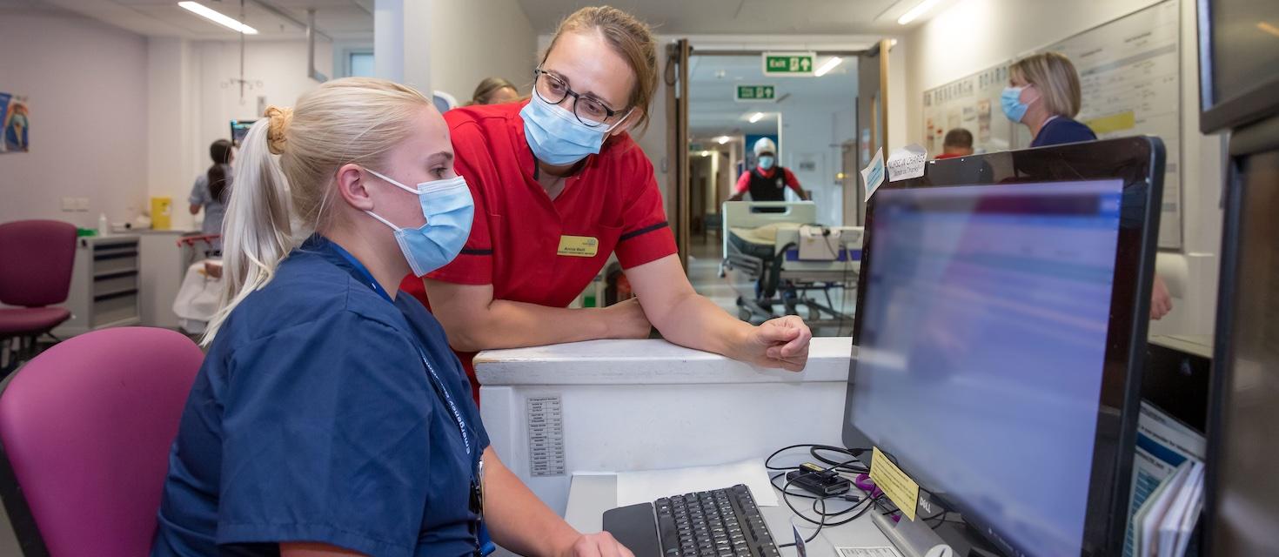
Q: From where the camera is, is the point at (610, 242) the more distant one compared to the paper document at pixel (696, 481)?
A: yes
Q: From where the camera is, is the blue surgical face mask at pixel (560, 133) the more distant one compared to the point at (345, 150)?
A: yes
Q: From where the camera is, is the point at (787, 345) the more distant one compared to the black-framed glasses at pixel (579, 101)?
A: no
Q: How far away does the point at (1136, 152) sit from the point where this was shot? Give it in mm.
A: 677 mm
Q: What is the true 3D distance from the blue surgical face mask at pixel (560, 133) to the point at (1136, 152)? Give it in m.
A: 0.885 m
